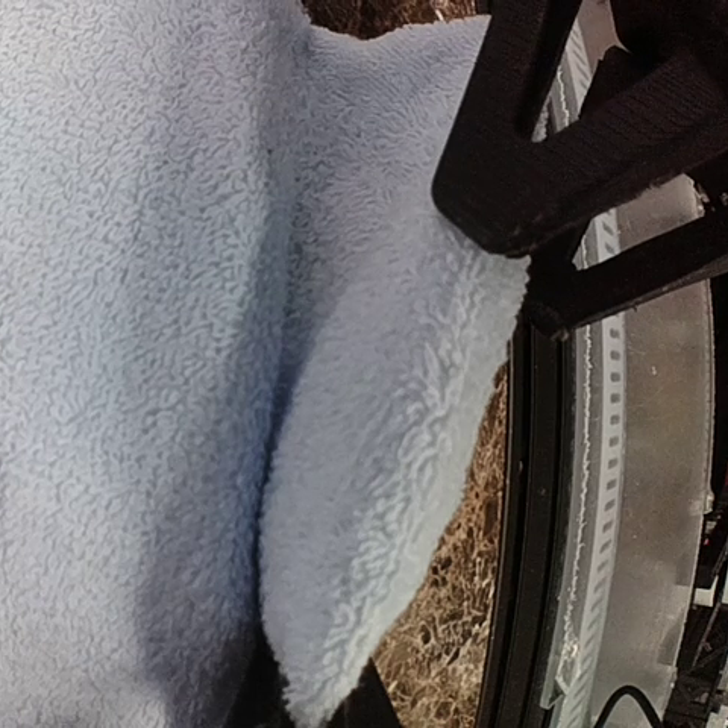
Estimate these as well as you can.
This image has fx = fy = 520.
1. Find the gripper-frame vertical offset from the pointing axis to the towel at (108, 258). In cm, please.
7.1 centimetres up
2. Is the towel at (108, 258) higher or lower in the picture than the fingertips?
higher
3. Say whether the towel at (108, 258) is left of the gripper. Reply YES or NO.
YES
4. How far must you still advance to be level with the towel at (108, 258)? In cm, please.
1.2 centimetres
